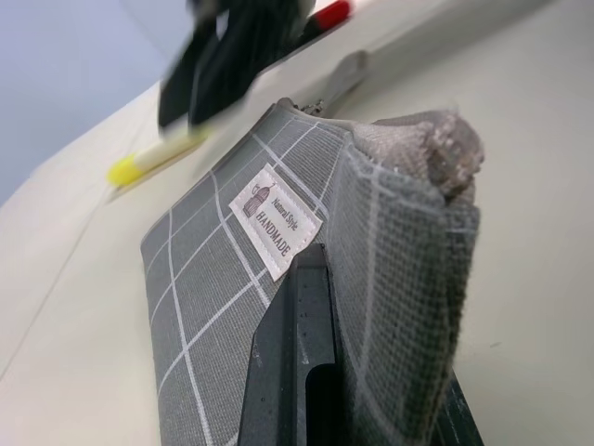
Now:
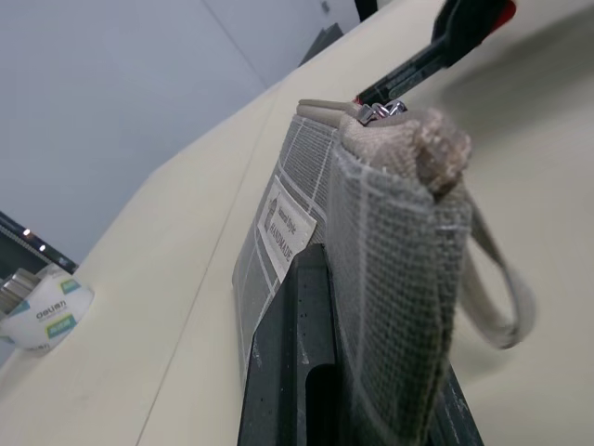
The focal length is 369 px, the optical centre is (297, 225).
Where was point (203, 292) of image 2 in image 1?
[58, 289]
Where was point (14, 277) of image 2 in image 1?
out of view
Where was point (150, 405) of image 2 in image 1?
out of view
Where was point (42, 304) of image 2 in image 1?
out of view
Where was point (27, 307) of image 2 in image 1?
out of view
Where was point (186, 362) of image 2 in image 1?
[24, 363]
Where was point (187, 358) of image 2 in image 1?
[26, 358]
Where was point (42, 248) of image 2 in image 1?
out of view
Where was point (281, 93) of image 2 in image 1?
hidden
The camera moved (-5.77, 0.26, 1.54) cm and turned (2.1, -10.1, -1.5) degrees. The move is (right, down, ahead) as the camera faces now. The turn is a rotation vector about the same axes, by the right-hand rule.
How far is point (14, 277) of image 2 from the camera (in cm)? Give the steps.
Match in image 1: out of view, so can't triangulate
Estimated depth ≈ 39.2 cm
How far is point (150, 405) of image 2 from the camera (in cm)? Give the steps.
Match in image 1: out of view, so can't triangulate
Estimated depth ≈ 21.7 cm
